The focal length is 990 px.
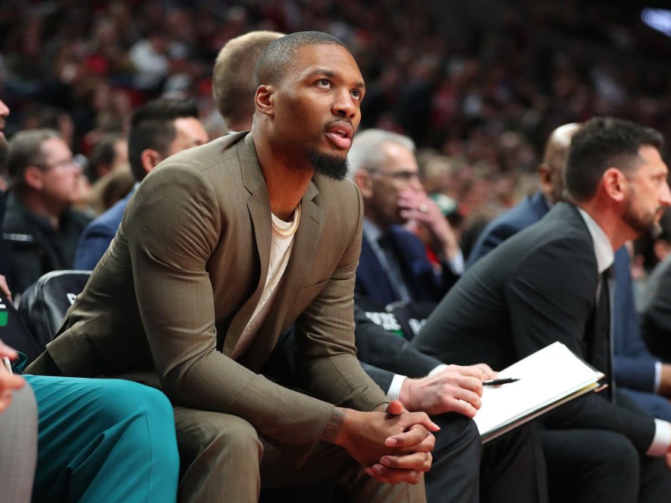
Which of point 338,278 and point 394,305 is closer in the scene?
point 338,278

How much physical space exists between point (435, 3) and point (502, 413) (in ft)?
45.5

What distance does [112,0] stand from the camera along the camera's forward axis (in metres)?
10.7

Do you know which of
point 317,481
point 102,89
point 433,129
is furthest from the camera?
point 433,129

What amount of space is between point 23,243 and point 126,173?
1.98 ft

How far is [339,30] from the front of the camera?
12914mm

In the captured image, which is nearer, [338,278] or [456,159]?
[338,278]

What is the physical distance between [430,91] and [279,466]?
10.0 metres

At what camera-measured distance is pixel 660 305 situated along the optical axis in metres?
4.04

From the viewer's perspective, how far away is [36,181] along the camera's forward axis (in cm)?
455

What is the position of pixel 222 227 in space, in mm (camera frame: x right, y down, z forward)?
(-239, -50, 2099)

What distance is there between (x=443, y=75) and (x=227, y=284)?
1167cm

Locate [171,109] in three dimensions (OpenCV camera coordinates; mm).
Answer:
(-638, -552, 3864)

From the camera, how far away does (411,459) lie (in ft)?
6.66

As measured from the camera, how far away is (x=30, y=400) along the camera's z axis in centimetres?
173

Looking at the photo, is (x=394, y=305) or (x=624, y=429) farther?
(x=394, y=305)

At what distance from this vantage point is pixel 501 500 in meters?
2.65

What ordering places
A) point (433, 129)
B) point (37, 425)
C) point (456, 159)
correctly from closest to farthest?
point (37, 425) → point (456, 159) → point (433, 129)

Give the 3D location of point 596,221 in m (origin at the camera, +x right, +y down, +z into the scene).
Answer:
(0.86, -0.10, 3.27)

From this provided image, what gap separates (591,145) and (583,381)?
121 centimetres

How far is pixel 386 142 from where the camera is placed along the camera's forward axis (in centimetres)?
451

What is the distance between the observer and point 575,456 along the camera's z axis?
287 cm

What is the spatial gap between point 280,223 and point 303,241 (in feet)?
0.22
